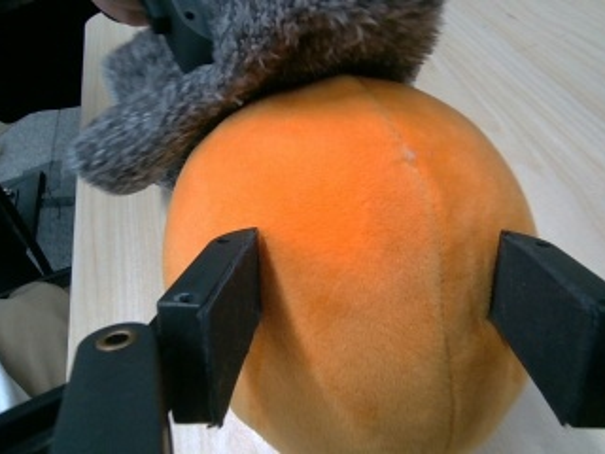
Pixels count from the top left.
Prompt: What depth would a depth sensor at the camera report for the ball at [362, 178]?
Response: 8.8 cm

Prompt: Distance of the point at [416, 197] from the lens?
Response: 8.5 cm

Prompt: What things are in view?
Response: A round orange plush object, a grey-brown furry item, black gripper jaws and a light wooden table are in view.

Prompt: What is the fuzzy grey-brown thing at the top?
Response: A piece of furry material

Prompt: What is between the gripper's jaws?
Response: A round orange plush object

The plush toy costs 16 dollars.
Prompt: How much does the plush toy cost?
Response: The plush toy costs 16 dollars.

Prompt: Find the depth of the spot at [248, 57].
Response: 12.1 cm

Prompt: how far away is the spot at [248, 57] from the ball at [362, 178]
Response: 5.8 cm

